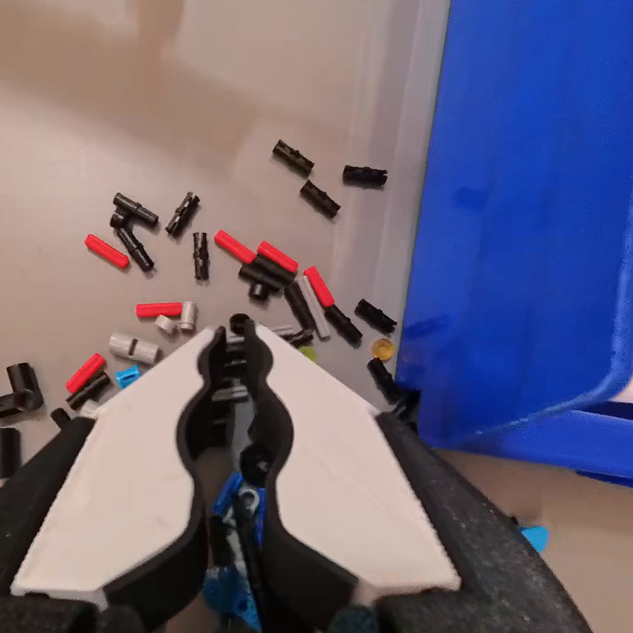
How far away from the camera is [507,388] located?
102 mm

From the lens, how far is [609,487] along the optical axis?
19.4 cm

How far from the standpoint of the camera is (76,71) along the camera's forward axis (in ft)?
0.530

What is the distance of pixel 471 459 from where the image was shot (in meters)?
0.180

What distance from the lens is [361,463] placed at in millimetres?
83

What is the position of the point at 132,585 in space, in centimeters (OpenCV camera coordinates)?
(-2.6, 3.8, 5.6)

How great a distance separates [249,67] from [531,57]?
0.097 metres

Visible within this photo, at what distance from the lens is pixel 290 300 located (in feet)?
0.548

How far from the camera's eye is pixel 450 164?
16.9 cm

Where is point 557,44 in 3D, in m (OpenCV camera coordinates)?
(0.050, -0.057, 0.119)

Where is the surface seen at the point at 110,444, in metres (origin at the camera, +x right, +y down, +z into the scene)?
(-0.040, 0.025, 0.079)

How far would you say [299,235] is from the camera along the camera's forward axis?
0.176 m

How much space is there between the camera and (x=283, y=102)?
0.183 meters
